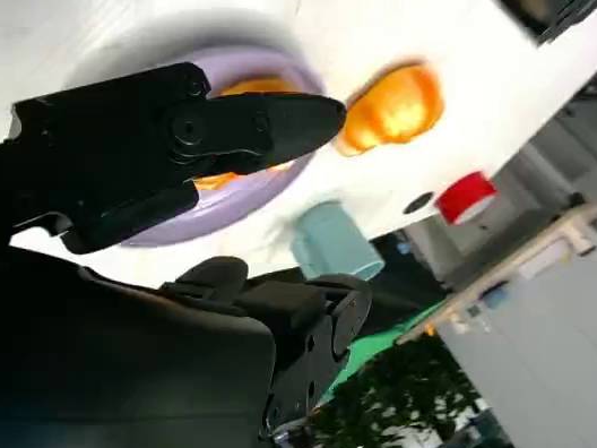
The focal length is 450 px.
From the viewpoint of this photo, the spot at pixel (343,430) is 433.0 centimetres away.
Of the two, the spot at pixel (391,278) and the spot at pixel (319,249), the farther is the spot at pixel (391,278).
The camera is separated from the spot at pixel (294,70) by 29.8 centimetres.
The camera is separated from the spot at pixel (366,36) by 35.5 centimetres.
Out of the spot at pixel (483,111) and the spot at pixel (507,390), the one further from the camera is the spot at pixel (507,390).
